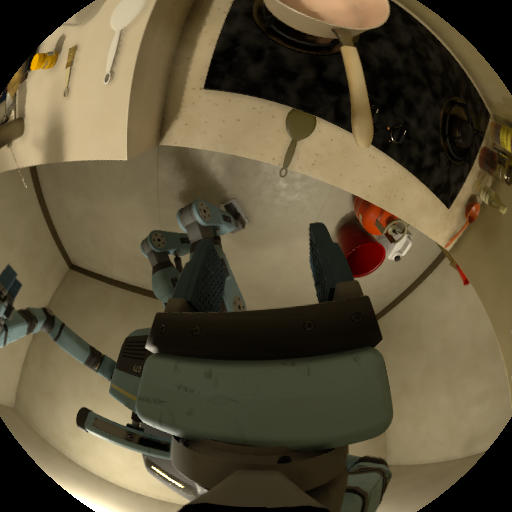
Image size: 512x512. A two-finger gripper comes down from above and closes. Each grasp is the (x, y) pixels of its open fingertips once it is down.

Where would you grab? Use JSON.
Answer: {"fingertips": [[391, 146], [401, 121]]}

